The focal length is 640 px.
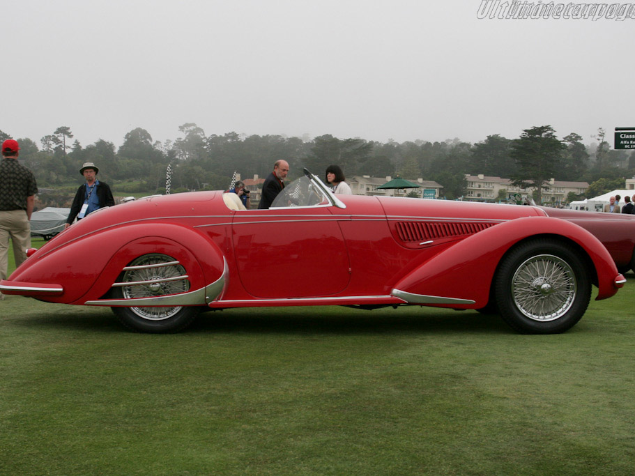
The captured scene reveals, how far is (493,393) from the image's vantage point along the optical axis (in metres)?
3.60

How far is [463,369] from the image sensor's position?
13.6 feet

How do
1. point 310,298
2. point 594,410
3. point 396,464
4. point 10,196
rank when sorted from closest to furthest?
point 396,464
point 594,410
point 310,298
point 10,196

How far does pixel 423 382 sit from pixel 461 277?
1685 mm

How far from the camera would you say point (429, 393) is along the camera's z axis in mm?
3599

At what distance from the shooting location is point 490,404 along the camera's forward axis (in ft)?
11.1

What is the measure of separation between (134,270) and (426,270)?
246 cm

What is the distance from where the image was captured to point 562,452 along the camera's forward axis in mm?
2739

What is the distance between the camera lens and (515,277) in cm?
534

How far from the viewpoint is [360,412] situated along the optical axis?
3268mm

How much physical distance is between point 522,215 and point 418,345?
1.75 metres

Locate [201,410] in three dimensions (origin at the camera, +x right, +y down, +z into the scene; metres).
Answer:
(-0.60, 0.90, 3.34)

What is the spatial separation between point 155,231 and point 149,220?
198mm

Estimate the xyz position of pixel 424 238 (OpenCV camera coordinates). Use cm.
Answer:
(93, 1, 551)

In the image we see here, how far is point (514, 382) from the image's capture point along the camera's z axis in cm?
384

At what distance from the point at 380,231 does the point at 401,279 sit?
44cm

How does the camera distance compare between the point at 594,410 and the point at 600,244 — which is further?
the point at 600,244

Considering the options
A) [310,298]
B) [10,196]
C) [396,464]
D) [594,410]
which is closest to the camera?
[396,464]

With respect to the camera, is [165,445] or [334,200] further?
[334,200]

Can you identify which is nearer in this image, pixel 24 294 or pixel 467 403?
pixel 467 403

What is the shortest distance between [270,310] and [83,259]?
7.06ft

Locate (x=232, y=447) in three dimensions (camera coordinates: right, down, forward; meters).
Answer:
(-0.38, 0.93, 2.83)

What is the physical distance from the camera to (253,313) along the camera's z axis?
21.5ft
